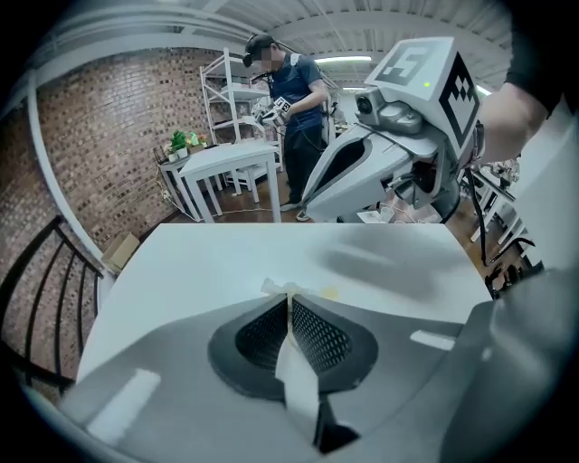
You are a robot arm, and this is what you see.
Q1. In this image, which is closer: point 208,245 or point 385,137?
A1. Point 385,137

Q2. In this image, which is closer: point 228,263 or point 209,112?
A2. Point 228,263

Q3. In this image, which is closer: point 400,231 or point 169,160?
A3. Point 400,231

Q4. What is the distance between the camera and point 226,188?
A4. 85.1 in

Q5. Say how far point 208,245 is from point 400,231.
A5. 11.0 in

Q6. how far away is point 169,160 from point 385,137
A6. 70.2 in

